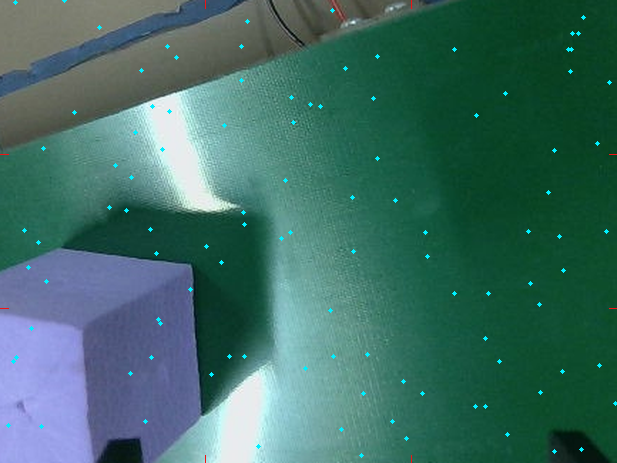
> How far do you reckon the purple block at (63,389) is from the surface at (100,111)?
~16.4 centimetres
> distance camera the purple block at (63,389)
The purple block at (63,389) sits about 18.9 centimetres away.
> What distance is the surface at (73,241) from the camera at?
About 24.9 centimetres from the camera.
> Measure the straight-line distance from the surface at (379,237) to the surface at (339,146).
The distance is about 3.1 centimetres.
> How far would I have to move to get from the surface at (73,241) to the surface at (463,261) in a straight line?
Somewhere around 14.5 centimetres.
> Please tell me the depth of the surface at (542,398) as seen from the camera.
Roughly 19.9 centimetres.
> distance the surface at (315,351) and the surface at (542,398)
7.2 centimetres or so.
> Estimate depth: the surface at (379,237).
Around 20.6 centimetres.
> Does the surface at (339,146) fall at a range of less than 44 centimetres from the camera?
Yes.
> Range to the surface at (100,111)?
It's roughly 31.3 centimetres from the lens.
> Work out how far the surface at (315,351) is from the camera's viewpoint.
It's about 22.2 centimetres away.
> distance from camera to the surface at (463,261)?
Maybe 19.9 centimetres.
